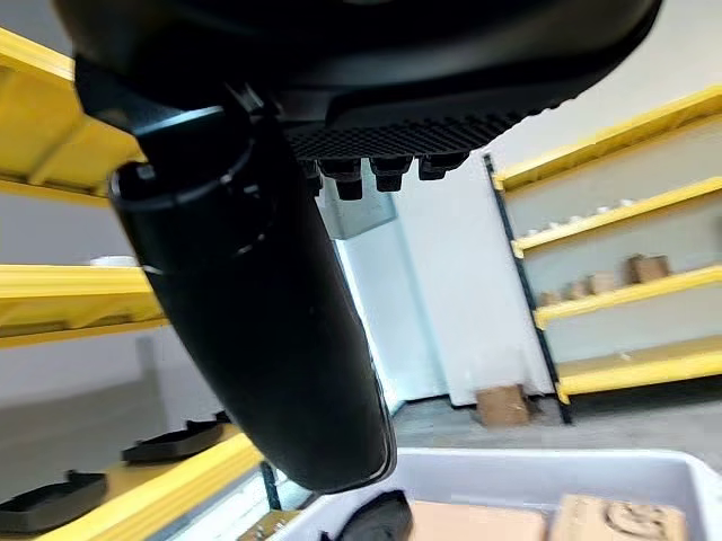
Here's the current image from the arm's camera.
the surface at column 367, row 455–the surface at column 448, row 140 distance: 0.087 meters
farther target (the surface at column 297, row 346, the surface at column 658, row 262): The surface at column 658, row 262
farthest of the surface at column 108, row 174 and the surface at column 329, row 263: The surface at column 108, row 174
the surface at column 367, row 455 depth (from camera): 0.097 meters
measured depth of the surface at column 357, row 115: 0.070 meters
